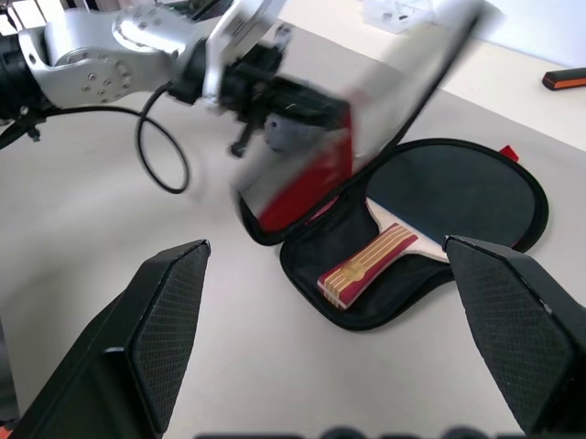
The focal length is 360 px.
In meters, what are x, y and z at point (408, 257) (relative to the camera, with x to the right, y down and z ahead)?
(0.112, 0.037, 0.315)

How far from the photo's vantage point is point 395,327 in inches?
11.19

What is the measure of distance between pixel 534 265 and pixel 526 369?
21 millimetres

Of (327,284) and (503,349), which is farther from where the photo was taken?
(327,284)

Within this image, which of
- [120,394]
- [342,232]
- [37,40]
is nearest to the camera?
[120,394]

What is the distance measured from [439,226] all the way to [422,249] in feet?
0.135

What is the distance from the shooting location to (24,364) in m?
0.280

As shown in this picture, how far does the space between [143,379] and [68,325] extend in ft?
0.954

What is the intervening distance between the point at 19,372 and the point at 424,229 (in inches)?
13.98

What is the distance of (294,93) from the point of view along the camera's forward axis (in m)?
0.263

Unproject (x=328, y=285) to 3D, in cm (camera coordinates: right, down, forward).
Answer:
(3.8, 5.8, 29.4)

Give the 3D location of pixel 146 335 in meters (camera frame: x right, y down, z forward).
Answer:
(-0.024, 0.021, 0.064)

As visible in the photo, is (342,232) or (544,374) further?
(342,232)

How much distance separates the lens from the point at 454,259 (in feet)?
0.332

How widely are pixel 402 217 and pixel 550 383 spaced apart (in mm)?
294

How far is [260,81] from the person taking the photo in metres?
0.262

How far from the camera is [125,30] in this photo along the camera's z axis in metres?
0.256

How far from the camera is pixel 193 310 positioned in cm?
9.1

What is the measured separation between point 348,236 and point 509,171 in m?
0.193

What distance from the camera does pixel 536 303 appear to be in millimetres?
66

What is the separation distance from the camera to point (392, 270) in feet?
1.012

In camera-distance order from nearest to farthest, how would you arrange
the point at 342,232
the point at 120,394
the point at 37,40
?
the point at 120,394 → the point at 37,40 → the point at 342,232

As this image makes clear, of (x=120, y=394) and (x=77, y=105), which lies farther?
(x=77, y=105)
